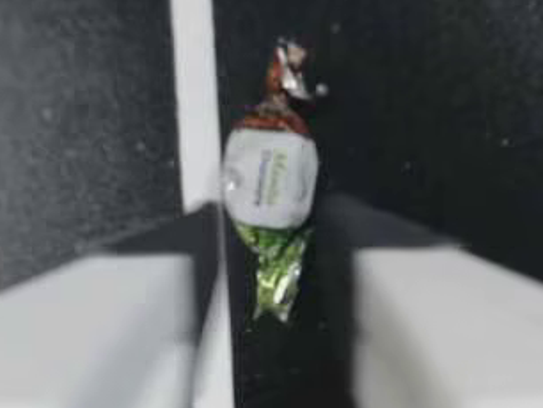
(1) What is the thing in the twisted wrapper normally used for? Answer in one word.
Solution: Eating
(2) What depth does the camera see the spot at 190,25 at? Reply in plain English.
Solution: 263 mm from the camera.
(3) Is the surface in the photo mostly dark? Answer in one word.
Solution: Yes
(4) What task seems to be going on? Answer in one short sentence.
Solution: The gripper is about to pick up a wrapped candy.
